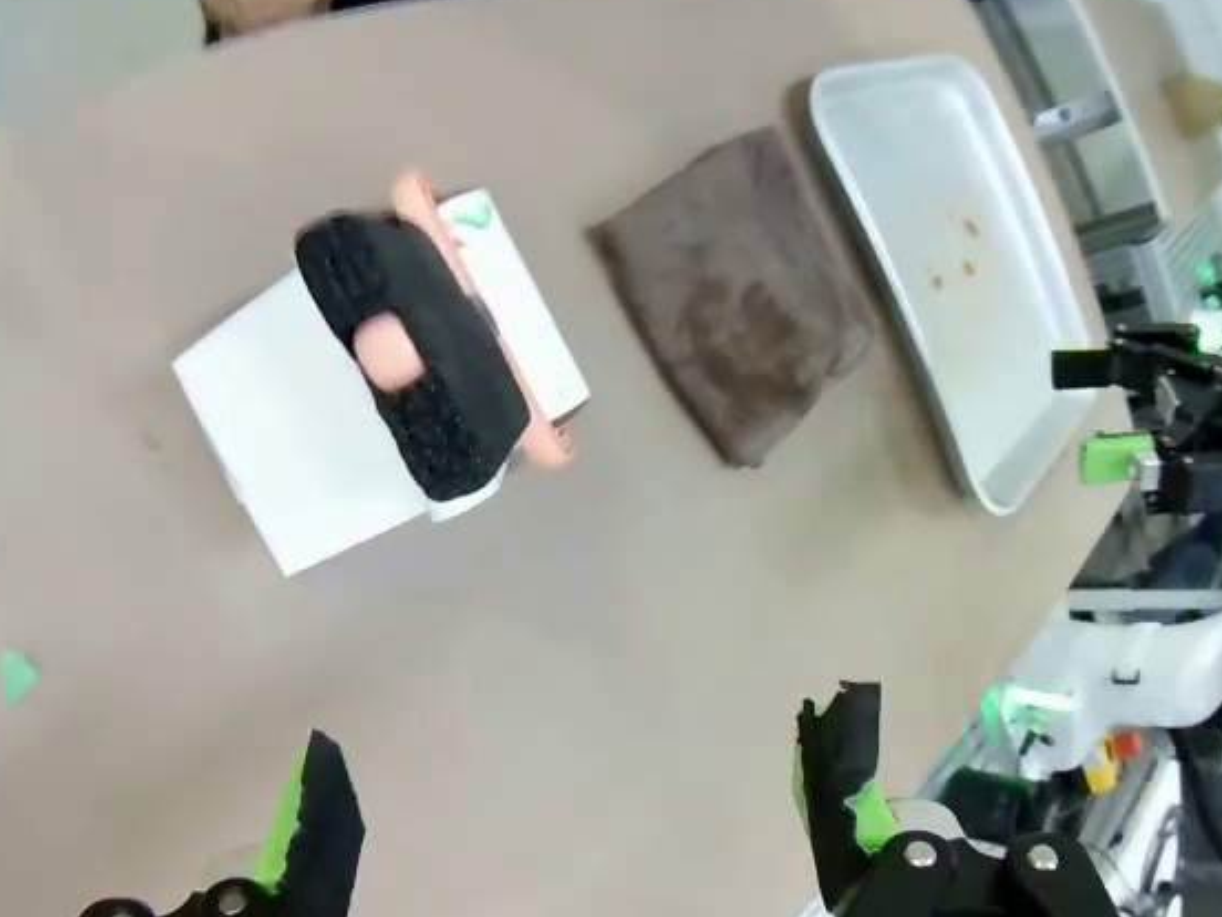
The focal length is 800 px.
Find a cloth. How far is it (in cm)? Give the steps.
Position in the image: (742, 289)
Edge pixels: (675, 173), (811, 409)
Size in pixels = √((811 − 675)² + (409 − 173)²) = 272 px
Real size ≈ 15.7 cm
Depth = focal length × real size ÷ size in pixels = 800 × 15.7 ÷ 272 = 46.2 cm
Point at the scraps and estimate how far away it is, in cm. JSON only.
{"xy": [16, 676], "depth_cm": 25.8}
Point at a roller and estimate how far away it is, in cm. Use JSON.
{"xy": [386, 353], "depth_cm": 19.3}
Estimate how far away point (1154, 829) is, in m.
0.940
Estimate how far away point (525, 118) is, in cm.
39.2
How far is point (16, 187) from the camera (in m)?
0.258
